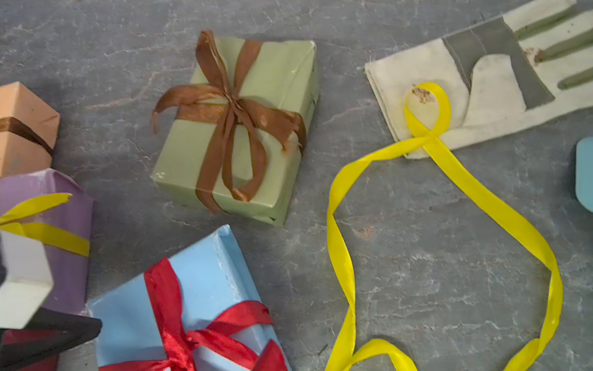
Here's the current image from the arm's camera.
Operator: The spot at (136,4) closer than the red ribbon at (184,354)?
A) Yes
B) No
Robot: B)
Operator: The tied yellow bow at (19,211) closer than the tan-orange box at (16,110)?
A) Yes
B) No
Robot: A)
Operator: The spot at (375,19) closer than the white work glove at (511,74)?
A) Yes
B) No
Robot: B)
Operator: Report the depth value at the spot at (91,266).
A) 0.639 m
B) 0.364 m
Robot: B)
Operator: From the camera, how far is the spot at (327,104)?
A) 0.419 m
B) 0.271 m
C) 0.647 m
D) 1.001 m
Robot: A)
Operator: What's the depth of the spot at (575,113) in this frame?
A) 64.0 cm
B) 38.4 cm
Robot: B)
